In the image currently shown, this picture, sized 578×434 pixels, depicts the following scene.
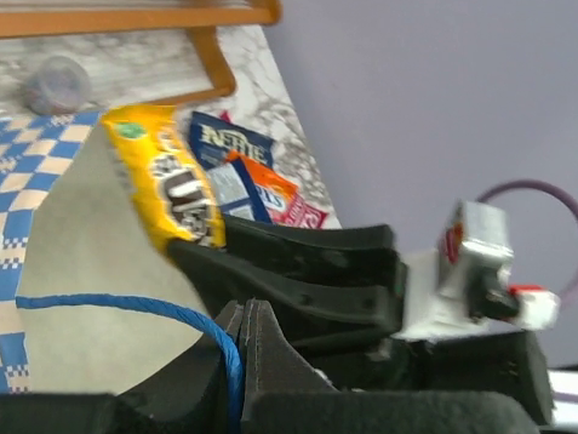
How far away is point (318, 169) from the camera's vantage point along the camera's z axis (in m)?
0.947

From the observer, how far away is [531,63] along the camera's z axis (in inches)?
28.83

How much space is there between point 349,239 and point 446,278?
6.1 cm

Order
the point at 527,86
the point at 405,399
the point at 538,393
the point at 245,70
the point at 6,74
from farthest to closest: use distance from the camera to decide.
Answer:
the point at 245,70 → the point at 527,86 → the point at 6,74 → the point at 538,393 → the point at 405,399

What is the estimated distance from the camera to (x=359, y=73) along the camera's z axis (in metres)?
0.901

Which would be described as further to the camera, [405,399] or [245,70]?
[245,70]

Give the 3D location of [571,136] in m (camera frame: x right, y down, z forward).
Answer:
(0.413, -0.117, 0.718)

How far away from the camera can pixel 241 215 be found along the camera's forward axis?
24.21 inches

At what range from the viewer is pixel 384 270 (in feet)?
0.899

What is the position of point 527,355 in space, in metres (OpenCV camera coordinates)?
(0.135, 0.079, 0.268)

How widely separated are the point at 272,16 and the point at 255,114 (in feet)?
0.643

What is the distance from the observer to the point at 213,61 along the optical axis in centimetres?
78.6

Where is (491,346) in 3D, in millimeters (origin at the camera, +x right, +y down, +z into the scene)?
(120, 77, 281)

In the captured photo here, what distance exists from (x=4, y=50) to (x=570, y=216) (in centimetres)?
81.2

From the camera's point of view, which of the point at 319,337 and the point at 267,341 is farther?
the point at 319,337

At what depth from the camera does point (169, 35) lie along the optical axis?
0.763 meters

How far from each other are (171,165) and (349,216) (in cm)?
74.0

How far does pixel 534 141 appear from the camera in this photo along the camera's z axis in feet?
2.458

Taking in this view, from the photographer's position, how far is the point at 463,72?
793mm

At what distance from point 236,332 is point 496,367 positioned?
0.718ft

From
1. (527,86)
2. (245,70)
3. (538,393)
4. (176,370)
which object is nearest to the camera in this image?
(176,370)

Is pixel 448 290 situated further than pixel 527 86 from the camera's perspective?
No

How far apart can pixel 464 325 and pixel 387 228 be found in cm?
7.0
